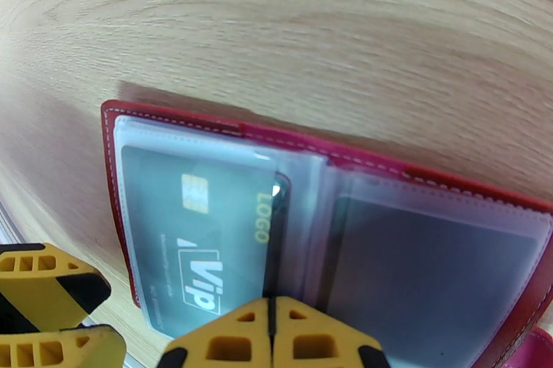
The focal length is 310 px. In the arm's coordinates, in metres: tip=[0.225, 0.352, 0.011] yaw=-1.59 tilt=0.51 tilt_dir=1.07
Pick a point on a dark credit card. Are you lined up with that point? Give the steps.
Dark credit card: at (199, 213)
Going straight down, the gripper lands at: (285, 299)
Offset right in the image: about -0.024 m
Offset up in the image: about 0.032 m
Image right, in the arm's axes = (cos(yaw), sin(yaw)) = (cos(-1.59), sin(-1.59)) = (-0.019, -1.000)
Image up, in the arm's axes = (-sin(yaw), cos(yaw)) = (1.000, -0.019)
Move = offset right * image right + offset up * image up = -0.024 * (-0.019, -1.000) + 0.032 * (1.000, -0.019) = (0.032, 0.023) m
Goal = tip + move = (0.225, 0.352) + (0.032, 0.023) = (0.257, 0.375) m
Distance to move = sqrt(0.032^2 + 0.023^2) = 0.039 m
Lined up (within 0.02 m)? 0.039 >= 0.02, so no
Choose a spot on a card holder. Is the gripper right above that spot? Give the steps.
Card holder: at (233, 212)
Going straight down, the gripper lands at: (285, 299)
Offset right in the image: about -0.012 m
Offset up in the image: about 0.035 m
Image right, in the arm's axes = (cos(yaw), sin(yaw)) = (cos(-1.59), sin(-1.59)) = (-0.019, -1.000)
Image up, in the arm's axes = (-sin(yaw), cos(yaw)) = (1.000, -0.019)
Move = offset right * image right + offset up * image up = -0.012 * (-0.019, -1.000) + 0.035 * (1.000, -0.019) = (0.035, 0.011) m
Goal = tip + move = (0.225, 0.352) + (0.035, 0.011) = (0.260, 0.363) m
Distance to move = sqrt(0.035^2 + 0.011^2) = 0.037 m
Lined up (within 0.02 m)? 0.037 >= 0.02, so no
